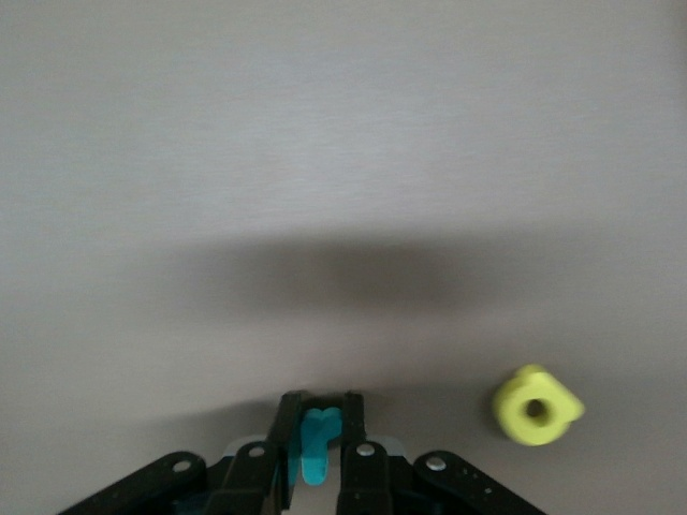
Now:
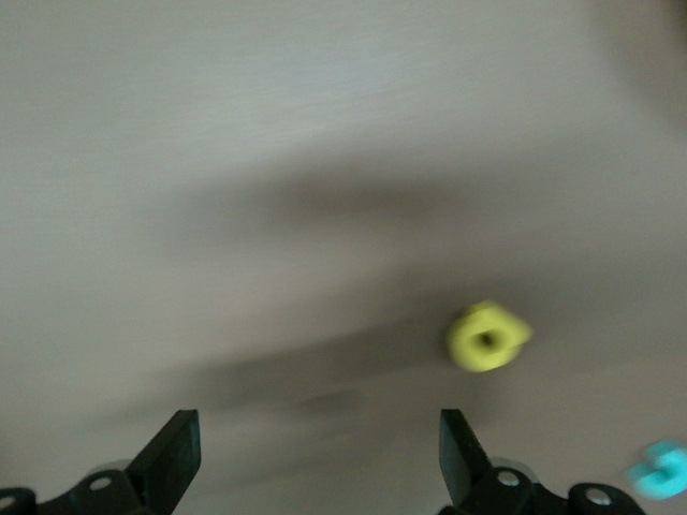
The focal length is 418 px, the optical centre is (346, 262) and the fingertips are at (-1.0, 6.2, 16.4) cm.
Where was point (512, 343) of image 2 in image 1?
[563, 418]
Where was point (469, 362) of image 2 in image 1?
[518, 432]
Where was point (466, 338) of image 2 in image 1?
[515, 404]
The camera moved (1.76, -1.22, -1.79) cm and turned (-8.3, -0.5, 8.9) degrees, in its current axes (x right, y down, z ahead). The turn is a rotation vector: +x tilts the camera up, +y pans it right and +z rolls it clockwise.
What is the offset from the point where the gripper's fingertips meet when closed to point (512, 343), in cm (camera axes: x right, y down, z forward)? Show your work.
Match in image 1: (563, 418)
Lens distortion: small
Without the rotation = (563, 418) rotated by (8.3, 0.5, -8.9) degrees = (576, 319)
Parallax in x = 576 - 512 = 64 px
Pixels from centre = 576 - 346 = 230 px
Depth = (focal length × move right - pixels from centre × move ahead) / parallax = (418 × 1.76 - 230 × (-1.79)) / 64 = (735.68 - (-411.7)) / 64 = 1147.38 / 64 = 17.9 cm
Right of the camera = (x - centre x) × depth / focal length = (512 - 346) × 17.9 / 418 = 7.1 cm
Down from the camera = (y - centre y) × depth / focal length = (343 - 262) × 17.9 / 418 = 3.5 cm
From the fingertips = (right, down, depth) - fingertips = (7.1, 3.5, 17.9) - (-1.0, 6.2, 16.4) = (8.1, -2.7, 1.5) cm
Between the fingers? no
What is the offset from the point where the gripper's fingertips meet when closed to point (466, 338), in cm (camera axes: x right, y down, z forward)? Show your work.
Match in image 1: (515, 404)
Lens distortion: small
Without the rotation = (515, 404) rotated by (8.3, 0.5, -8.9) degrees = (528, 313)
Parallax in x = 528 - 466 = 62 px
Pixels from centre = 528 - 346 = 182 px
Depth = (focal length × move right - pixels from centre × move ahead) / parallax = (418 × 1.76 - 182 × (-1.79)) / 62 = (735.68 - (-325.78)) / 62 = 1061.46 / 62 = 17.1 cm
Right of the camera = (x - centre x) × depth / focal length = (466 - 346) × 17.1 / 418 = 4.9 cm
Down from the camera = (y - centre y) × depth / focal length = (338 - 262) × 17.1 / 418 = 3.1 cm
From the fingertips = (right, down, depth) - fingertips = (4.9, 3.1, 17.1) - (-1.0, 6.2, 16.4) = (5.9, -3.1, 0.7) cm
Between the fingers? no
